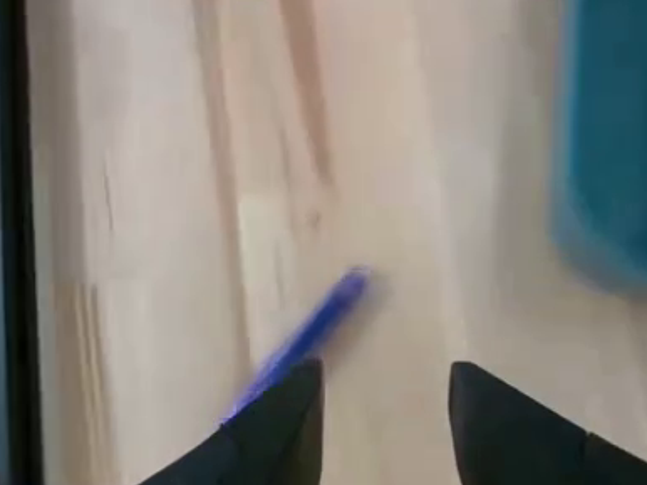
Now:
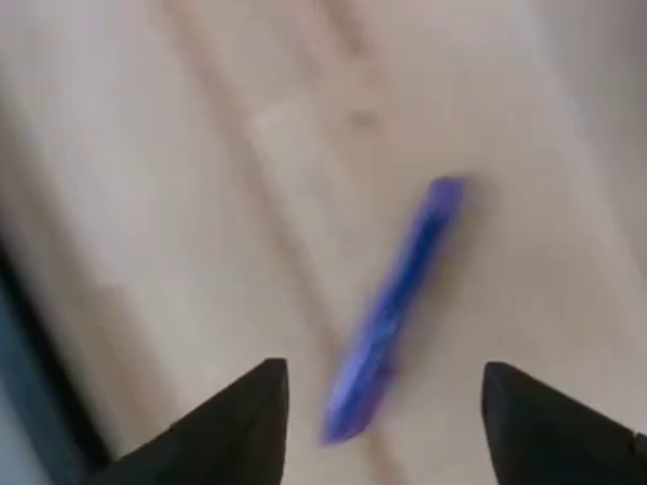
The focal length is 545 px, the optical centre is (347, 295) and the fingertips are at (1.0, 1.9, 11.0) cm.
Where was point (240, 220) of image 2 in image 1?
[209, 264]
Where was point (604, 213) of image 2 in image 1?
[457, 328]
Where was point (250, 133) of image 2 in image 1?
[237, 208]
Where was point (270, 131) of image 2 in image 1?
[250, 210]
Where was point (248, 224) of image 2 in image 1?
[214, 268]
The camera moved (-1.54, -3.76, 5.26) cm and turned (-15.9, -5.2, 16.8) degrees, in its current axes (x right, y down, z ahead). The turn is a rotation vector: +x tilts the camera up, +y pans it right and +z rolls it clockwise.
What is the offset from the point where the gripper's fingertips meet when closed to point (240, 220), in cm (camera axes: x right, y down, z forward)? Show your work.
Match in image 1: (209, 264)
Lens distortion: small
Corrected for the turn = (209, 264) rotated by (15.9, 5.2, -16.8) degrees = (230, 146)
Parallax in y = 146 - 220 = -74 px
Pixels from centre = 146 - 295 = -149 px
Depth = (focal length × move down - pixels from centre × move ahead) / parallax = (545 × (-3.76) - (-149) × 5.26) / (-74) = (-2049.2 - (-783.74)) / (-74) = -1265.46 / (-74) = 17.1 cm
Right of the camera = (x - centre x) × depth / focal length = (240 - 347) × 17.1 / 545 = -3.4 cm
Down from the camera = (y - centre y) × depth / focal length = (220 - 295) × 17.1 / 545 = -2.4 cm
Offset = (right, down, depth) - fingertips = (-3.4, -2.4, 17.1) - (1.0, 1.9, 11.0) = (-4.4, -4.3, 6.1) cm
If I closed now, would that point be between the fingertips? no
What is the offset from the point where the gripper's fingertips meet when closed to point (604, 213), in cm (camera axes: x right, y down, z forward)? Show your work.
Match in image 1: (457, 328)
Lens distortion: small
Corrected for the turn = (457, 328) rotated by (15.9, 5.2, -16.8) degrees = (496, 133)
Parallax in x = 496 - 604 = -108 px
Pixels from centre = 496 - 347 = 149 px
Depth = (focal length × move right - pixels from centre × move ahead) / parallax = (545 × (-1.54) - 149 × 5.26) / (-108) = (-839.3 - 783.74) / (-108) = -1623.04 / (-108) = 15.0 cm
Right of the camera = (x - centre x) × depth / focal length = (604 - 347) × 15.0 / 545 = 7.1 cm
Down from the camera = (y - centre y) × depth / focal length = (213 - 295) × 15.0 / 545 = -2.3 cm
Offset = (right, down, depth) - fingertips = (7.1, -2.3, 15.0) - (1.0, 1.9, 11.0) = (6.1, -4.2, 4.0) cm
If I closed now, would that point be between the fingertips? no
